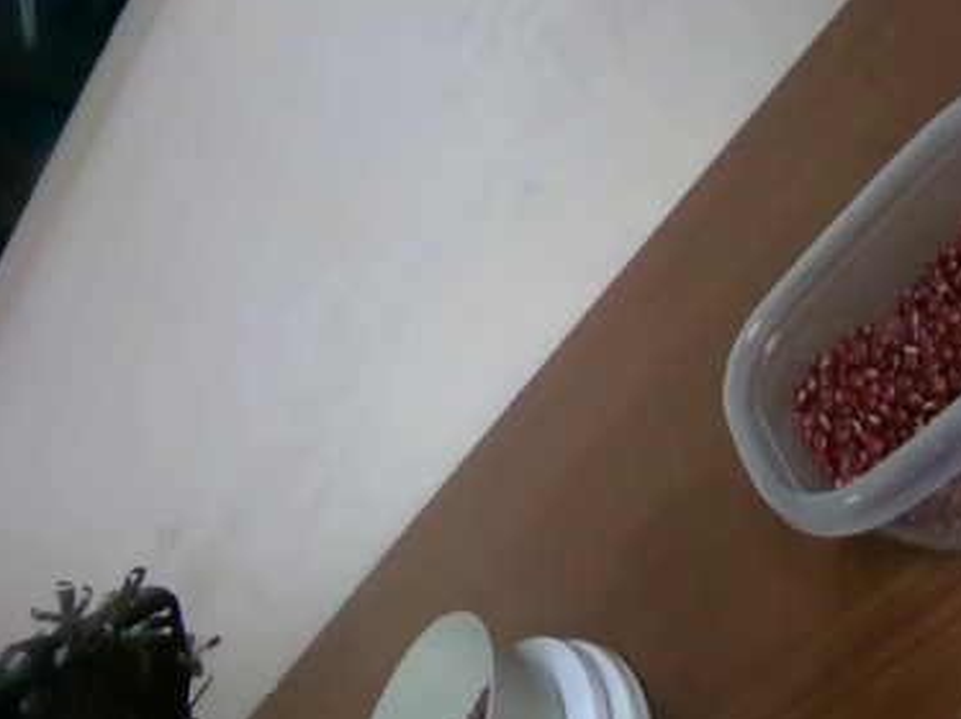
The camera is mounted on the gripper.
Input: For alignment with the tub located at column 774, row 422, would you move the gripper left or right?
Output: Right.
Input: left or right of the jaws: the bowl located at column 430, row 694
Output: Left.
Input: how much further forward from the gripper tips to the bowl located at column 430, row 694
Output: Roughly 22.5 centimeters.
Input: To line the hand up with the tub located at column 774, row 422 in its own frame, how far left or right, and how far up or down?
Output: 6.4 centimeters right, 8.8 centimeters down.
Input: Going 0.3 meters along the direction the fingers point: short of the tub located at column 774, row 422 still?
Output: No.
